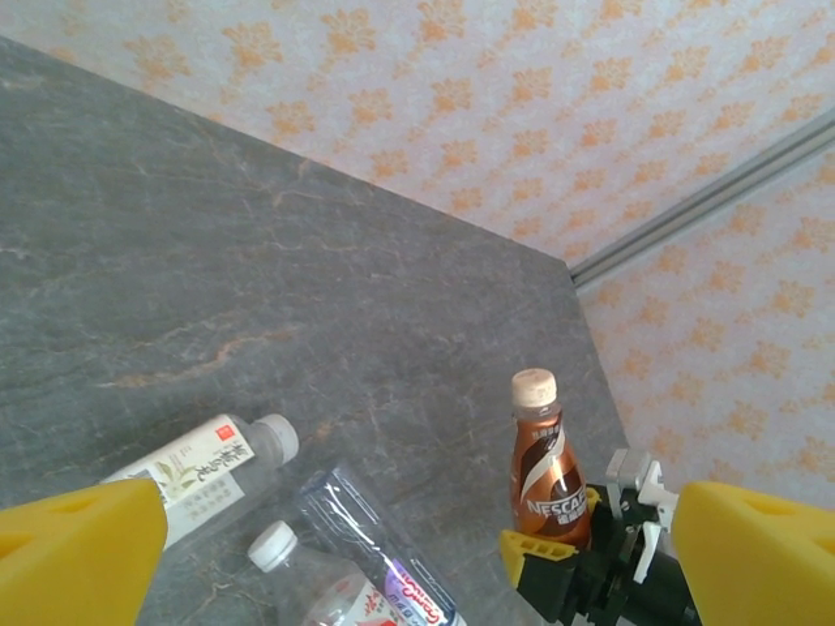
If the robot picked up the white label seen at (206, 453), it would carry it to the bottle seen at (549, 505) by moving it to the right in the frame.
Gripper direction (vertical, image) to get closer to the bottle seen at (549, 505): down.
